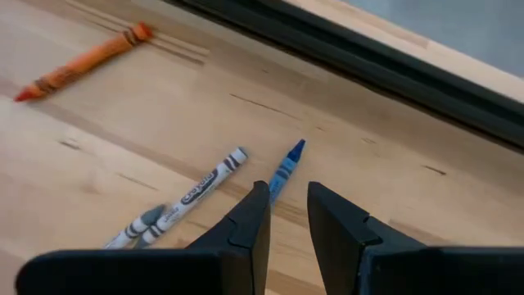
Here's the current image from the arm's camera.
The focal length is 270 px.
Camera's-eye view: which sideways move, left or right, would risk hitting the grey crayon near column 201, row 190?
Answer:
left
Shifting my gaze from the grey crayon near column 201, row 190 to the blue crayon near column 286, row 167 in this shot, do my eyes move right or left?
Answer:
right
